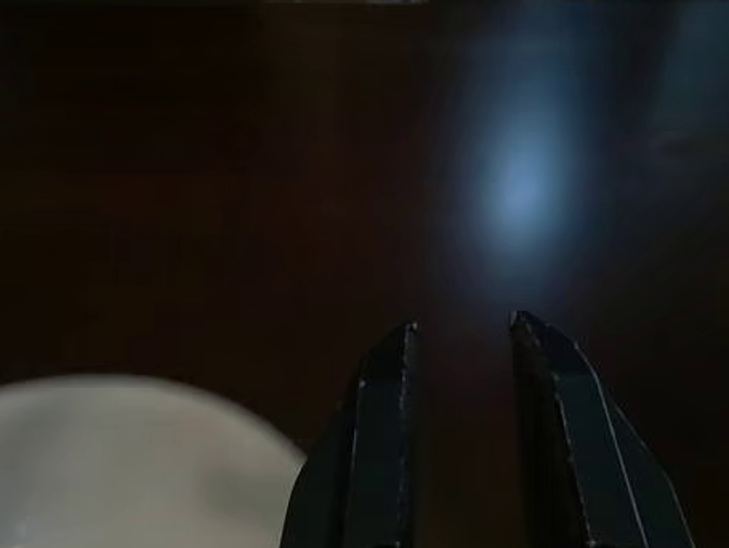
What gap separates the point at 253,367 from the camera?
0.244m

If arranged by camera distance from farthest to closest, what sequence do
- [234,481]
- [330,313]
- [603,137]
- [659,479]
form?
1. [603,137]
2. [330,313]
3. [234,481]
4. [659,479]

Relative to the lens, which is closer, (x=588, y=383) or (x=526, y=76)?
(x=588, y=383)

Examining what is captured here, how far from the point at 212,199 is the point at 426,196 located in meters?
0.106

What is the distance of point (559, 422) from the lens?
0.077m

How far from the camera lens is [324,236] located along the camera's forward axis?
0.301 meters

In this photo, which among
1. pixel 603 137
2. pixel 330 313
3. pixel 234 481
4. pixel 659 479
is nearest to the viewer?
pixel 659 479

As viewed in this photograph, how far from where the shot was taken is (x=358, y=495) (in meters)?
0.070

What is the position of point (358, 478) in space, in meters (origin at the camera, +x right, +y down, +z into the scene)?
(-0.001, 0.022, 0.072)

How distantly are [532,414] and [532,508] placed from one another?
12 millimetres

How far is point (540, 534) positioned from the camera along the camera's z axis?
0.257ft

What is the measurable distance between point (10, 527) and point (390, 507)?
145mm

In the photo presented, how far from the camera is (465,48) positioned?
466mm

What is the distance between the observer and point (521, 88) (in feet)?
1.371

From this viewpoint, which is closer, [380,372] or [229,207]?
[380,372]

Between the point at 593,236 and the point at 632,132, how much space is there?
0.361ft

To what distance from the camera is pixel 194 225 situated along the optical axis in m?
0.310

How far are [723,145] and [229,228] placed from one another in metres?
0.285

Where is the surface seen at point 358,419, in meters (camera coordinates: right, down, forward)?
(-0.001, 0.018, 0.080)

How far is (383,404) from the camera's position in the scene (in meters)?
0.081

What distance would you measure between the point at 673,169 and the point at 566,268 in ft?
0.374

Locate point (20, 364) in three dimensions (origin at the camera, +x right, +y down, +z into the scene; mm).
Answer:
(-127, 33, 250)
